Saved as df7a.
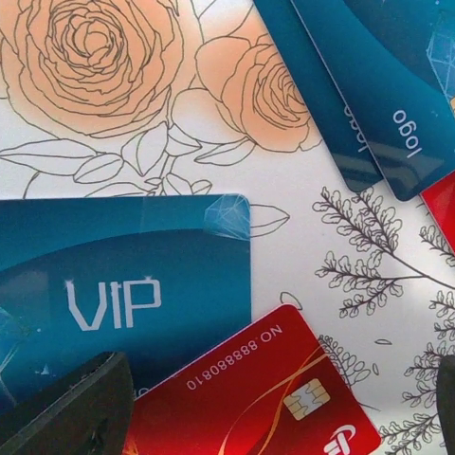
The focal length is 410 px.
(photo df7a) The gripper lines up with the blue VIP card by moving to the right.
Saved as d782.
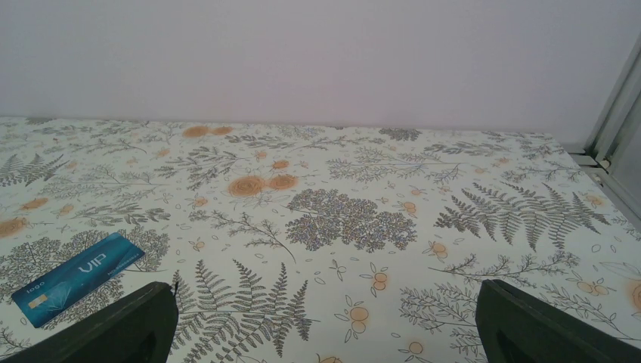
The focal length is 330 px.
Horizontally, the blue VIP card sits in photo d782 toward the left.
